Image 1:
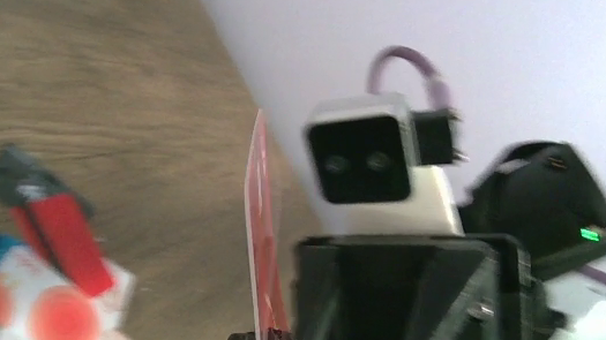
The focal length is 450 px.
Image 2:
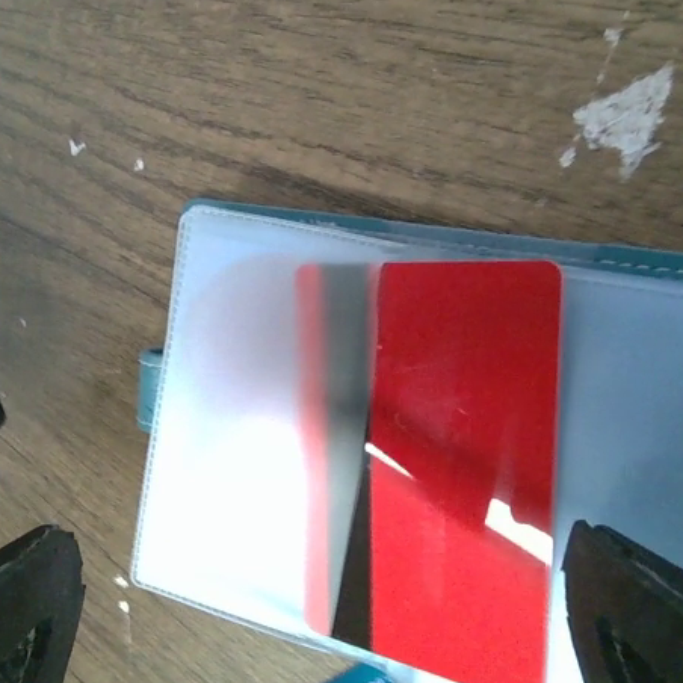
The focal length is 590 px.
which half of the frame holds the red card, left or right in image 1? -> left
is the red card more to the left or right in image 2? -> right
